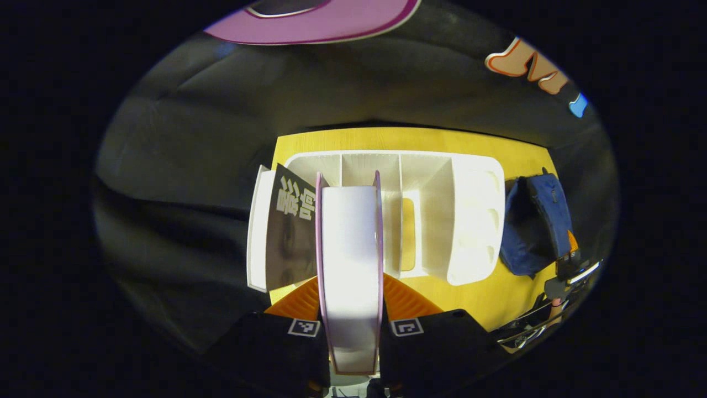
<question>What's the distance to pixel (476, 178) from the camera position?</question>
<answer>~24.9 centimetres</answer>
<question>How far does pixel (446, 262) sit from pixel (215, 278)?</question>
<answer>~68.4 centimetres</answer>
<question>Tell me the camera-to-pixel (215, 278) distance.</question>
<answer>~41.6 centimetres</answer>
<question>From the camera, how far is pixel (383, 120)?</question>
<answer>~41.8 centimetres</answer>
